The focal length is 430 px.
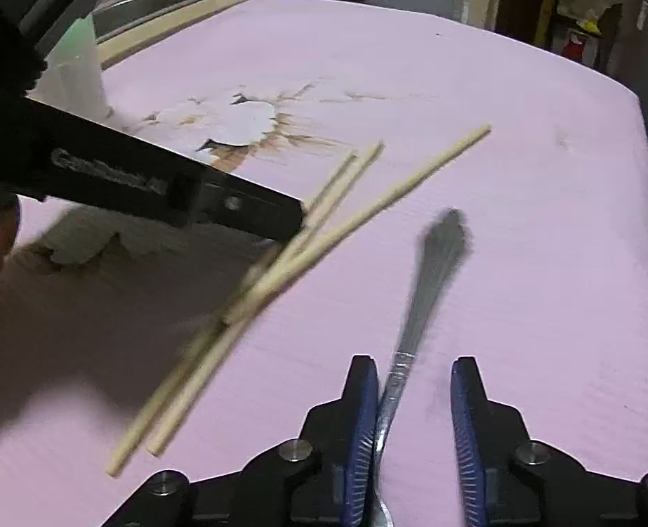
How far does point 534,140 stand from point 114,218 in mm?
238

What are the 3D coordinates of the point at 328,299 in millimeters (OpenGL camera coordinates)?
(2, -13, -157)

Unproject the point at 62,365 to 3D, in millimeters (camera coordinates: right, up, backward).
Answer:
(-105, -39, -145)

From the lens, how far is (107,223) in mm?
197

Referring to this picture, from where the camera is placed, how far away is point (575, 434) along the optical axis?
10.8 cm

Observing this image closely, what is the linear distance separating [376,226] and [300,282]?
4.3 centimetres

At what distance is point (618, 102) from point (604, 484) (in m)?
0.341

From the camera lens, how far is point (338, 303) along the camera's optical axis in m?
0.156

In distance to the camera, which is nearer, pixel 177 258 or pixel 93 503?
pixel 93 503

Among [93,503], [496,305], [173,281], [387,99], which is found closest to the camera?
[93,503]

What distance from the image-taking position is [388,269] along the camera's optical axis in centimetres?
16.5

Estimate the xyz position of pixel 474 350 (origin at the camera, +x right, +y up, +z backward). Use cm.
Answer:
(4.9, -2.9, -13.4)

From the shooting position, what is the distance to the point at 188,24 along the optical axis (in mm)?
466

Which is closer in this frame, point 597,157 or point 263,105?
point 597,157

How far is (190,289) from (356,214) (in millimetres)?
78

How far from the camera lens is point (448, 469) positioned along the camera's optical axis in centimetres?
10.8

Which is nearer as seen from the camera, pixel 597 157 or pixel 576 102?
pixel 597 157

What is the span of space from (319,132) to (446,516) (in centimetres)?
20.8

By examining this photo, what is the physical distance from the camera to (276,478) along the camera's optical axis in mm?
74

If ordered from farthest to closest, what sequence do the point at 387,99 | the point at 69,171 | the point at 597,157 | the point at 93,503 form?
the point at 387,99 > the point at 597,157 > the point at 93,503 > the point at 69,171

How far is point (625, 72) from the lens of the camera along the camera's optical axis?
35.49 inches

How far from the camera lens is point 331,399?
12.8cm

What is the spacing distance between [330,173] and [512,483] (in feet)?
0.570
